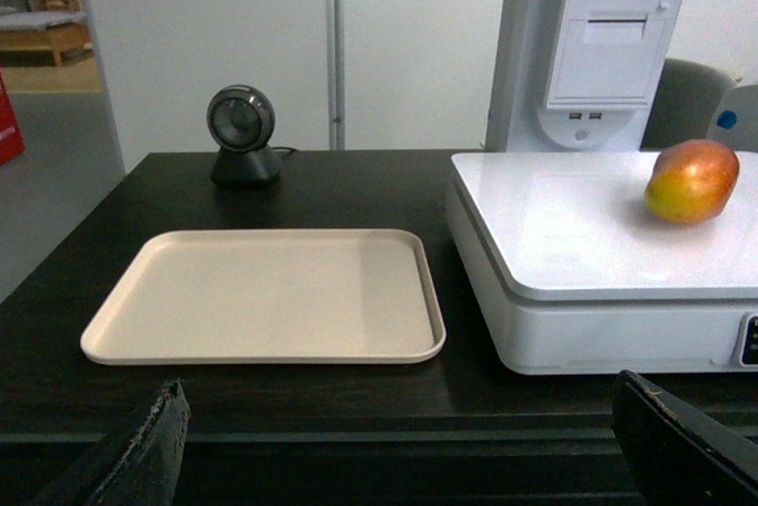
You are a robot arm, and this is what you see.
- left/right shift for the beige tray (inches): left 5.7
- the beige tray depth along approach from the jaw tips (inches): 13.7
